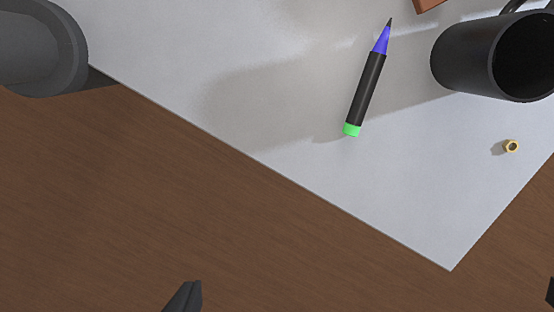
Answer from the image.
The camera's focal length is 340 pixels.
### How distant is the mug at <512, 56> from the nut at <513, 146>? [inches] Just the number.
4.0

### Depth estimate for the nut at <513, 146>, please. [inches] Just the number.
14.1

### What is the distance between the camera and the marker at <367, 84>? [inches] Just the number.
12.7

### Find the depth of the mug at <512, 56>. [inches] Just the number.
12.1

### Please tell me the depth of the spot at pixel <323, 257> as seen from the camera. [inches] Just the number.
50.9

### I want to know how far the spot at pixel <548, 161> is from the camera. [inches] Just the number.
47.2

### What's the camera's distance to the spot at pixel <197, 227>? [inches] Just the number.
49.0

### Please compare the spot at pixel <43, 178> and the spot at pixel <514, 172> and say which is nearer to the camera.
spot at pixel <514, 172>

